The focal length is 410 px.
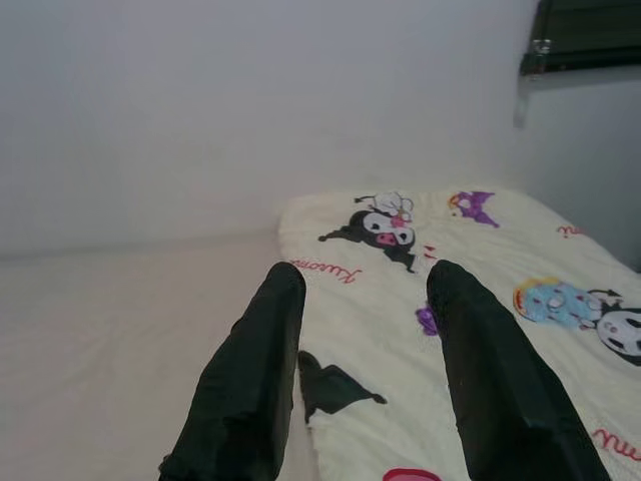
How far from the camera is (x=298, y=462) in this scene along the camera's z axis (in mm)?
512

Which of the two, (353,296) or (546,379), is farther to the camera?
(353,296)

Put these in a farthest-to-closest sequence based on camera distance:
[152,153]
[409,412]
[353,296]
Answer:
1. [152,153]
2. [353,296]
3. [409,412]

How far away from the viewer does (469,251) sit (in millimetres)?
825

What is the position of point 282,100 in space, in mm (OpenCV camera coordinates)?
(-83, -288, 848)

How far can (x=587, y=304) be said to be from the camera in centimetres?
67.3

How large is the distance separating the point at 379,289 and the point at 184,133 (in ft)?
1.662

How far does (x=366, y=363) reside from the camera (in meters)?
0.574

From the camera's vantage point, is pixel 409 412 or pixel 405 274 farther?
pixel 405 274

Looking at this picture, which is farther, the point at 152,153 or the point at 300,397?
the point at 152,153

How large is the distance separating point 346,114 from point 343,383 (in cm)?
56.4

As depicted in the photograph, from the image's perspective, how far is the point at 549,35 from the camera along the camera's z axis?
33.80 inches

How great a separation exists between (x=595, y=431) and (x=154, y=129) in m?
0.879

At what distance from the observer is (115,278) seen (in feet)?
2.786

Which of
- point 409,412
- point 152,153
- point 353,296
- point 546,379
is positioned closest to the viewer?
point 546,379

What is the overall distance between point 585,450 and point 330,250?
0.763 metres

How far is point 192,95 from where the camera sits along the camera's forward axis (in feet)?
2.694

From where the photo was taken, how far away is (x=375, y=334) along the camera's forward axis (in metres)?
0.622

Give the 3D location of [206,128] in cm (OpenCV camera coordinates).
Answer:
(-24.1, -23.1, 85.0)

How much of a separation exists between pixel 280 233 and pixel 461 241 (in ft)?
1.255

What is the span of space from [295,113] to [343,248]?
0.299 metres

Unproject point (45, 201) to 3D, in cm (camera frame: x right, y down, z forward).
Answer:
(-59.4, -8.2, 87.6)

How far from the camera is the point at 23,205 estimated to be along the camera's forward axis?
0.874 m
